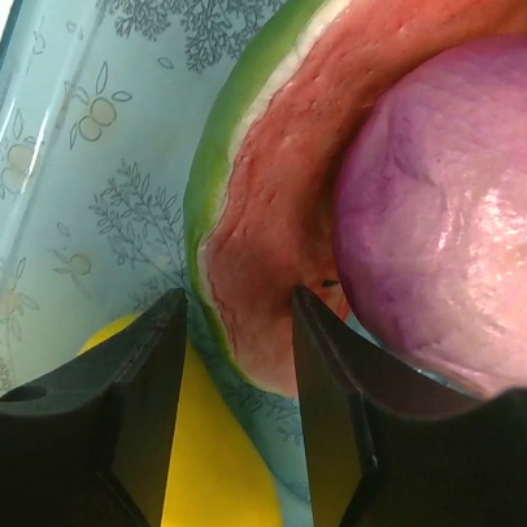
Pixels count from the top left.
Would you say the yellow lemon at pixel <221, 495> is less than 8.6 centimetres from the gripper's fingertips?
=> Yes
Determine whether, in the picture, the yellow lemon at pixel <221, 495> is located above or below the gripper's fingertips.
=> Below
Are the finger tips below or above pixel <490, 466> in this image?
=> Above
